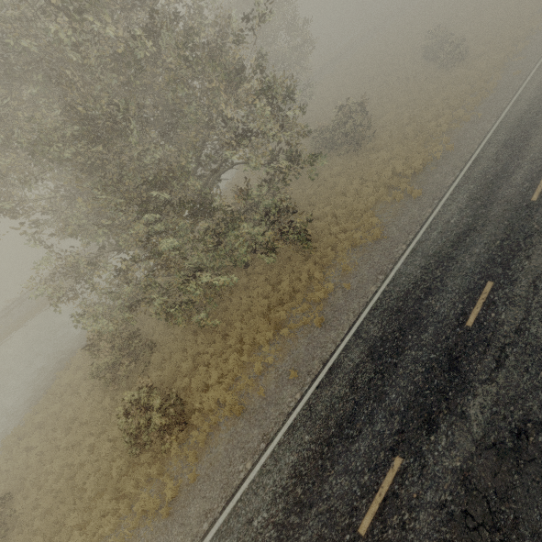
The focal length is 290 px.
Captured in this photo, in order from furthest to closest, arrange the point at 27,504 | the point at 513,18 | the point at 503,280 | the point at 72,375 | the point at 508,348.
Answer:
the point at 513,18 → the point at 72,375 → the point at 27,504 → the point at 503,280 → the point at 508,348

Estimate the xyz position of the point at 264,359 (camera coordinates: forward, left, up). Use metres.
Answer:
(13.36, 0.29, -4.04)

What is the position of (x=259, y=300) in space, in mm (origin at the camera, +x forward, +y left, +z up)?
(15900, 586, -1603)

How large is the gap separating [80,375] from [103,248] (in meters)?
8.08

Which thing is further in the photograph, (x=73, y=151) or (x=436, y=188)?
(x=436, y=188)

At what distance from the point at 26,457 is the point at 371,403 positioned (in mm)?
17321

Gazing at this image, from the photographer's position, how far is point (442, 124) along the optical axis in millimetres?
21131

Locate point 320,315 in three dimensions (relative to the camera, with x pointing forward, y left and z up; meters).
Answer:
(13.77, -2.34, -2.13)

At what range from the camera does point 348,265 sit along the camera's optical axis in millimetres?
14949

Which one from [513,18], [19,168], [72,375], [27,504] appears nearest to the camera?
[19,168]

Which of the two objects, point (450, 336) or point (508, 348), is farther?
point (450, 336)

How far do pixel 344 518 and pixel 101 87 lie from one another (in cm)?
1503

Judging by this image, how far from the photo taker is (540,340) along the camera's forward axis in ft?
30.1

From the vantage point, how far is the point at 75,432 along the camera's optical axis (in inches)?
595

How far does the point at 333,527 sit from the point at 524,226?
1344 centimetres

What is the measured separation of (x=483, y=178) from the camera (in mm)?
15406

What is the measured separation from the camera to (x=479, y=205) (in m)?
14.2

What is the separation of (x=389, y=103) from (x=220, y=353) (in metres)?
26.7

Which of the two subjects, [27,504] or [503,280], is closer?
[503,280]

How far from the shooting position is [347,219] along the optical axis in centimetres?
1809

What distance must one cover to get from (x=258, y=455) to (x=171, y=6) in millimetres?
16484

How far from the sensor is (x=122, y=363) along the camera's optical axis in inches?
576

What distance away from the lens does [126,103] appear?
346 inches
